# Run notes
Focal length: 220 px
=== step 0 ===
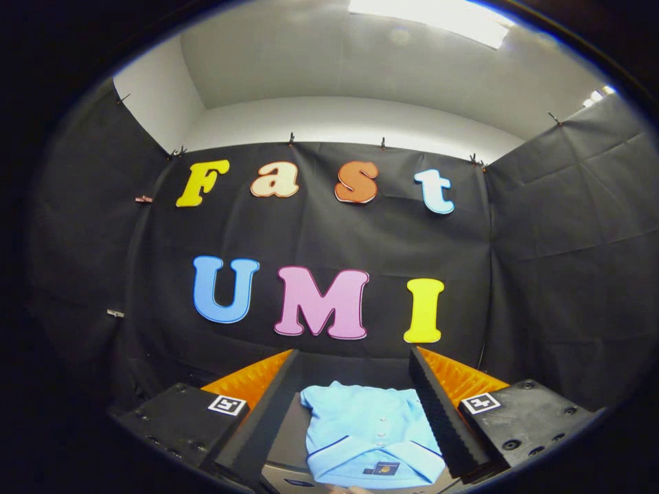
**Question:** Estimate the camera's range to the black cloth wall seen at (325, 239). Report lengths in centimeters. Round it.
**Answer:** About 91 cm from the camera.

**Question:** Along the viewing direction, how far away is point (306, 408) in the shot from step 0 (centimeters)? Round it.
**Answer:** It's about 36 cm away.

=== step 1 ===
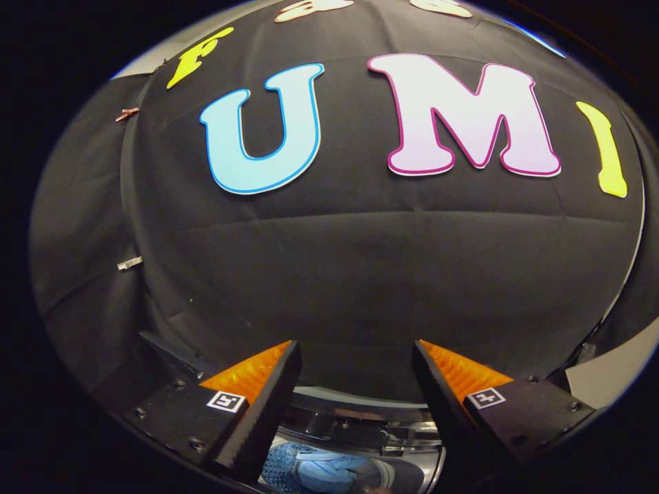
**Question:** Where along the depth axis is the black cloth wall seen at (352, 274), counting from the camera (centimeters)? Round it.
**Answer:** 43 cm.

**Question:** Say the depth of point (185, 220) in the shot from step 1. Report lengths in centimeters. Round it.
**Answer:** The depth is 53 cm.

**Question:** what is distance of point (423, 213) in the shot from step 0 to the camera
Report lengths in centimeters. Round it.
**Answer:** I'd say 93 cm.

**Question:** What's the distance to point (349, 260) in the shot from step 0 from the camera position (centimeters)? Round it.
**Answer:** I'd say 88 cm.

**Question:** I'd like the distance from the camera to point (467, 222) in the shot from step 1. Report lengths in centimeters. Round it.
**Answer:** Its depth is about 33 cm.

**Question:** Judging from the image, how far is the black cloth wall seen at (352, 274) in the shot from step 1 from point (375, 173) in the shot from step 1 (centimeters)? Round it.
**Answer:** approx 22 cm

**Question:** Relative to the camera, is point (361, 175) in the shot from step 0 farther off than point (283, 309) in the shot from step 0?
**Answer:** Yes.

